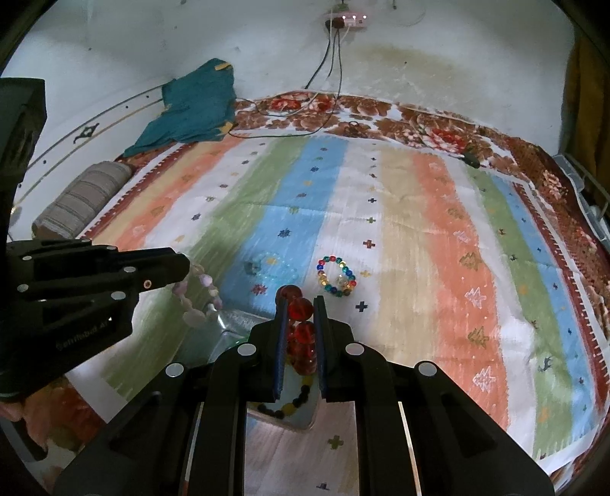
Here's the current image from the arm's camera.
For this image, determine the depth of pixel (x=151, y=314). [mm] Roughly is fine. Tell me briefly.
It's about 275 millimetres away.

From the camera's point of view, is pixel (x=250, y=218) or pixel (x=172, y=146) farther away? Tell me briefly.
I'd go with pixel (x=172, y=146).

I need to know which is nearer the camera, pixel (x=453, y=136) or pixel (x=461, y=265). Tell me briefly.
Looks like pixel (x=461, y=265).

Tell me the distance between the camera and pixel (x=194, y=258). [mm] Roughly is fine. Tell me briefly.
355 millimetres or so.

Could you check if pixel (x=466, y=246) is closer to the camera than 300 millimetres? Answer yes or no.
No.

